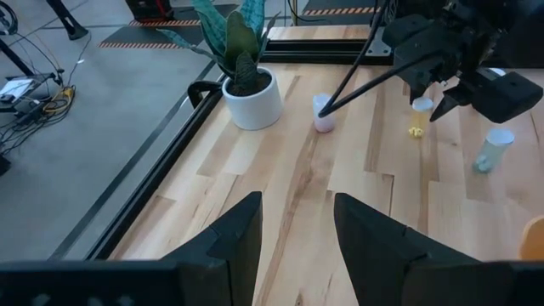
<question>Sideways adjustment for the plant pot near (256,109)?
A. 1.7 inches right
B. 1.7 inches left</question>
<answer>B</answer>
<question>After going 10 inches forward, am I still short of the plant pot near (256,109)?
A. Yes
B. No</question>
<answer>A</answer>
